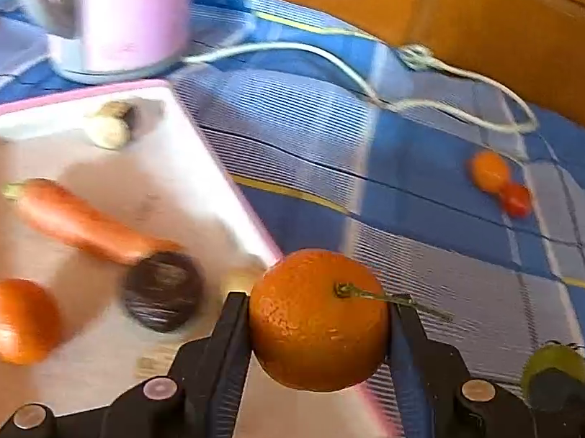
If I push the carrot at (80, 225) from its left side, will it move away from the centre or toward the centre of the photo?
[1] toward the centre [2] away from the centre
1
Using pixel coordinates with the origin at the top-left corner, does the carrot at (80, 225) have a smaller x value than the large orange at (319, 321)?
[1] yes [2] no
1
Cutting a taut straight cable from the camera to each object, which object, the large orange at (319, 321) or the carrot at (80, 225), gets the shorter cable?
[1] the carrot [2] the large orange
2
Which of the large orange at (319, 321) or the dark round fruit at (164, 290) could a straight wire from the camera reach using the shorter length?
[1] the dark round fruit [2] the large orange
2
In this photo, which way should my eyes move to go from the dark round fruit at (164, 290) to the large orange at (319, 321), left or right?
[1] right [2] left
1
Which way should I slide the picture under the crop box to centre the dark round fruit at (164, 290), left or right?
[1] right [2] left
1
